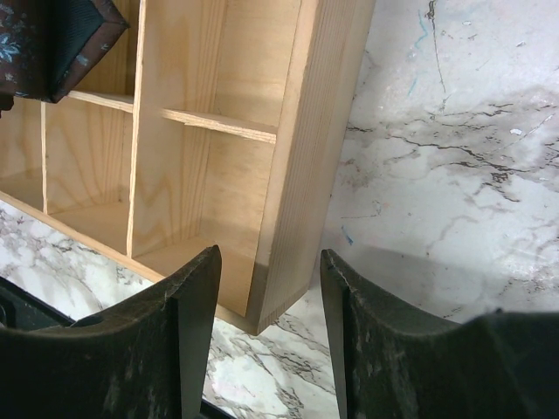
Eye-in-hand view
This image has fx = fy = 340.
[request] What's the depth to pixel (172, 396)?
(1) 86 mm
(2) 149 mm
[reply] (1)
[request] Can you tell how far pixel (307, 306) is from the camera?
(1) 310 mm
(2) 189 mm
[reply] (2)
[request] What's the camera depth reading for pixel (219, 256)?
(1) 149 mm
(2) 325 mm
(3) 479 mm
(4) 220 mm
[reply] (1)
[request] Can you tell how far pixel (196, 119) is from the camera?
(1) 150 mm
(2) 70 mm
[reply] (1)
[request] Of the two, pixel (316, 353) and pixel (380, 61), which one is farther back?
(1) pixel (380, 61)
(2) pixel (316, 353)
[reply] (2)
